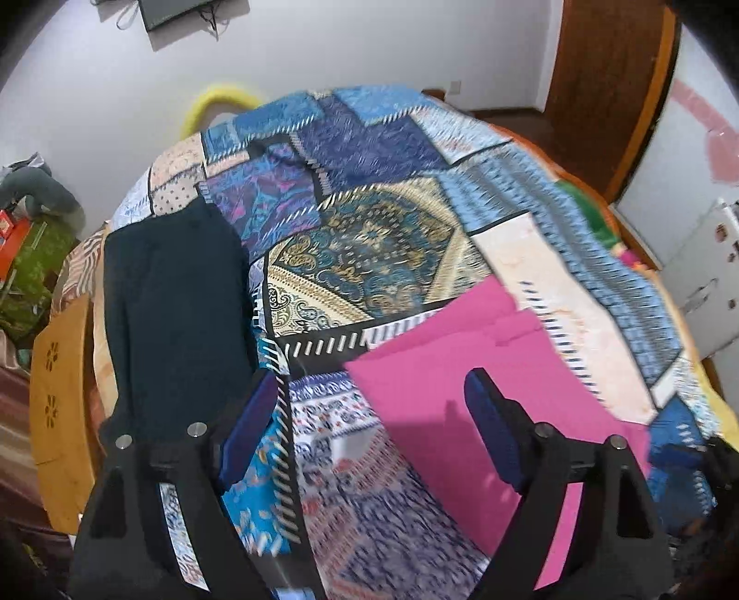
The distance from the camera to point (546, 495) is 4 cm.
Point (395, 264) is farther from the camera than point (390, 386) by 7 cm.
Of point (160, 141) and point (142, 327), the camera is farther from point (160, 141).
Between point (142, 327) and point (395, 264), the distance is 30 cm.
The camera is separated from point (489, 271) by 30 cm.
